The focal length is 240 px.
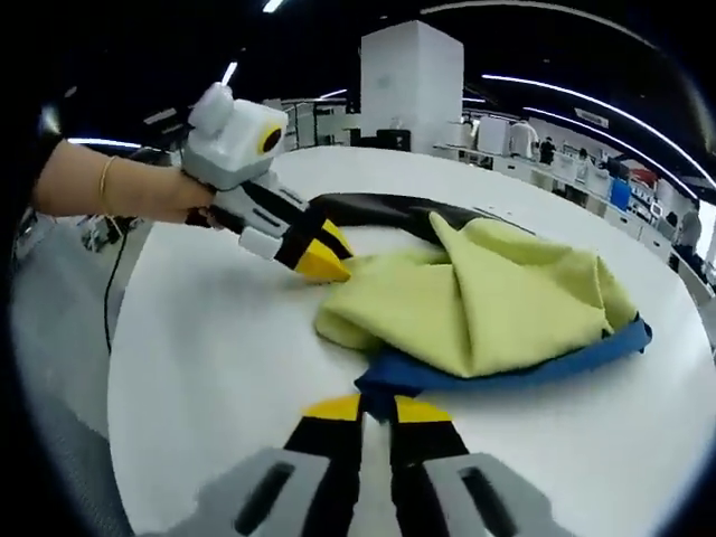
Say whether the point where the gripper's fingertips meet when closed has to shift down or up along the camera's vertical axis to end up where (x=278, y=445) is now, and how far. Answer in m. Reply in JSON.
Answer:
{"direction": "down", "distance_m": 0.027}

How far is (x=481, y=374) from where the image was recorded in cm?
11.7

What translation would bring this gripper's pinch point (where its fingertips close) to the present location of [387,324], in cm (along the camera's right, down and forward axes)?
(-0.2, -3.3, 0.6)

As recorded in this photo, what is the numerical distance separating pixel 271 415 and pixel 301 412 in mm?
18

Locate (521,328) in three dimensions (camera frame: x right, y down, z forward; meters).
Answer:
(0.097, 0.027, 0.129)

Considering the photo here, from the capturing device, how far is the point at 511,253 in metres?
0.224

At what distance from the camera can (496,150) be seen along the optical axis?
1.771 m

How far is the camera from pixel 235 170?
0.126 meters

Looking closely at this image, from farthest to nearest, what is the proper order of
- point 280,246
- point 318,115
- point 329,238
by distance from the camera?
point 318,115 > point 329,238 > point 280,246

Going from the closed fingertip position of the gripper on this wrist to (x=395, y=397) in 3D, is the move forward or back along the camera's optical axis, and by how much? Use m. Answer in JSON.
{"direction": "back", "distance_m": 0.019}

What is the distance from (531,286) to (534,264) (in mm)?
47

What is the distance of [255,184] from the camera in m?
0.170

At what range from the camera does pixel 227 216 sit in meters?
0.149

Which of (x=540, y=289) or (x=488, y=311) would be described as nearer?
(x=488, y=311)

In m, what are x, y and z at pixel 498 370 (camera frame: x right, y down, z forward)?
(0.074, 0.049, 0.117)

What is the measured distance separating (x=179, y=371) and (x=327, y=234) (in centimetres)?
17.0

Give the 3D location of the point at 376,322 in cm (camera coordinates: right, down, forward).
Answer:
(0.3, 2.1, 13.5)

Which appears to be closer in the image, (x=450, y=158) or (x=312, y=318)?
(x=312, y=318)

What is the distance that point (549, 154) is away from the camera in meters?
3.436

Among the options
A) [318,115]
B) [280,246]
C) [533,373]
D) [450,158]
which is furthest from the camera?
[318,115]

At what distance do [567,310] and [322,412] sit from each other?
7.90 inches

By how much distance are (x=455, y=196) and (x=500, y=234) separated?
0.767ft

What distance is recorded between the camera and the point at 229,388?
118 mm

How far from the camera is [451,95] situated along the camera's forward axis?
7.168ft

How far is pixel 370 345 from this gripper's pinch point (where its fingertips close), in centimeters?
2.8

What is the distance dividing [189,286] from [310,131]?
20.858 ft

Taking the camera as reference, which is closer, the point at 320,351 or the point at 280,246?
the point at 320,351
